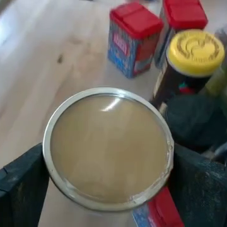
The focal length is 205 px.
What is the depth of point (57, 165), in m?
0.09
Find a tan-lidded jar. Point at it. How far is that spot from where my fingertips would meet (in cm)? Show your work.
Where the fingertips would meet: at (104, 150), depth ≈ 11.0 cm
Tan-lidded jar: at (107, 146), depth ≈ 9.4 cm
Forward = object depth - fingertip depth = 9.4 - 11.0 = -1.6 cm
Right of the fingertips ≈ 0.0 cm
Down from the fingertips ≈ -0.5 cm
Total distance = √(forward² + right² + down²) = √((-1.6)² + 0.0² + (-0.5)²) = 1.7 cm
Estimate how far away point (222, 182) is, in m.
0.06
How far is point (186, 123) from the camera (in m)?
0.15
